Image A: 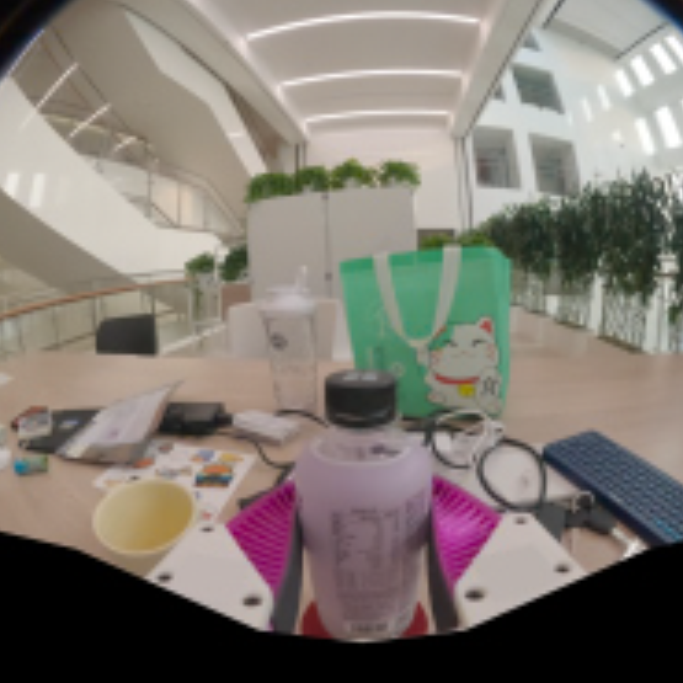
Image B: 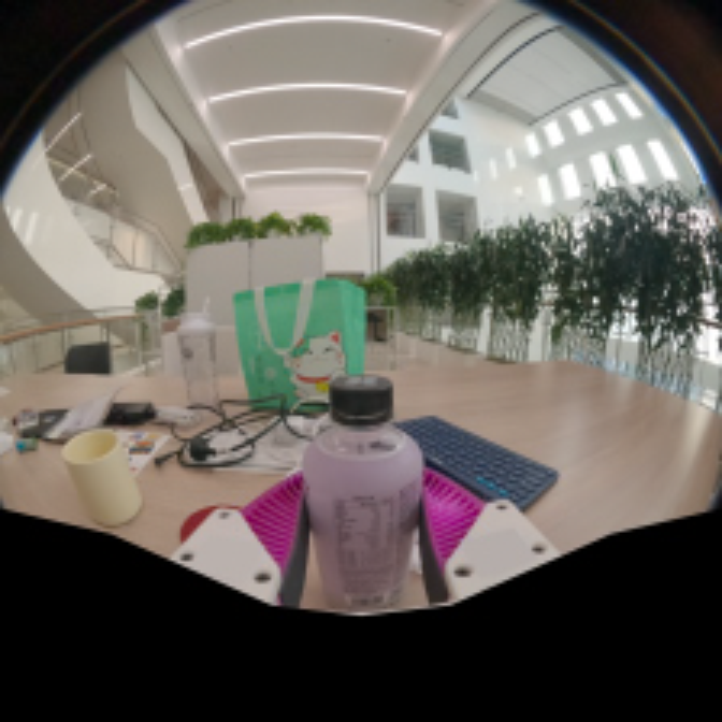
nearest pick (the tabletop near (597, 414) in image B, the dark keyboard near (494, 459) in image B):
The dark keyboard
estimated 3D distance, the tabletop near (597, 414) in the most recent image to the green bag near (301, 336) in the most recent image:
2.2 ft
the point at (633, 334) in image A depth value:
6.3 ft
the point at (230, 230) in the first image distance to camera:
21.6 ft
